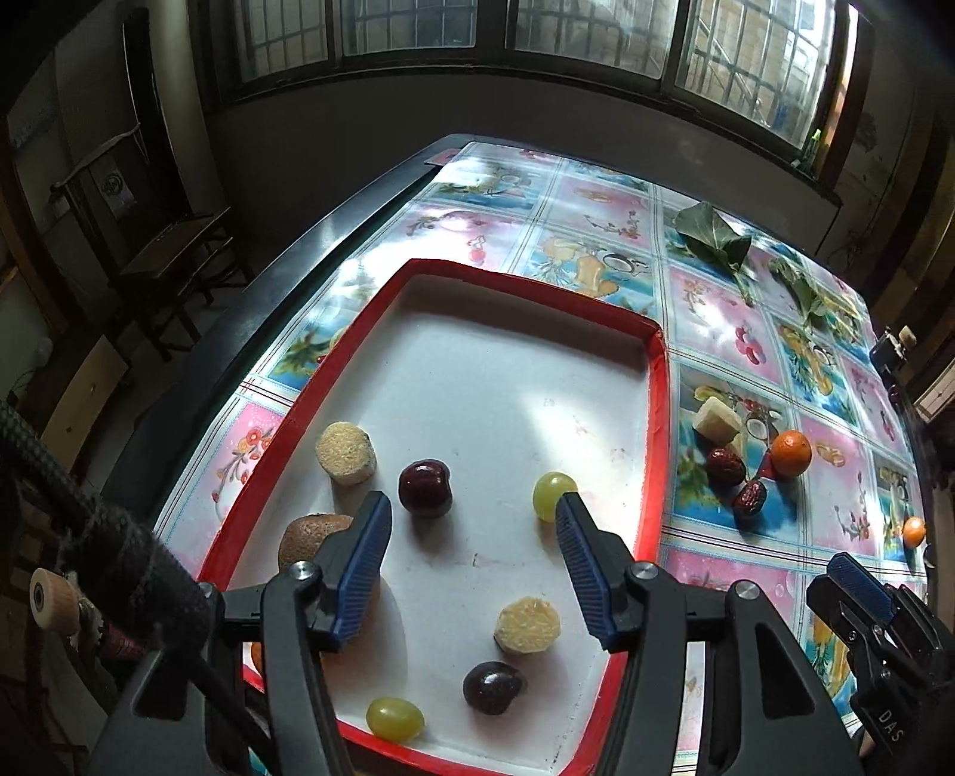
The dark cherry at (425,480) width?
About 1.0 in.
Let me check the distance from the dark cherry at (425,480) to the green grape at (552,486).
Just about 2.5 in.
